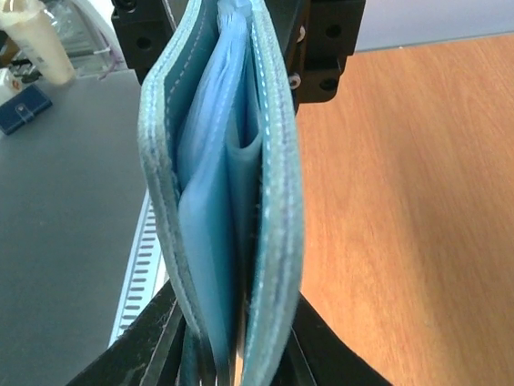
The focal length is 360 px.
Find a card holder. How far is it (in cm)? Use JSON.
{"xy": [217, 144], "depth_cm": 5.8}
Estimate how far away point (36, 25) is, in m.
0.639
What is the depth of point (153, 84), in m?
0.058
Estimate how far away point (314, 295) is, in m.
0.385
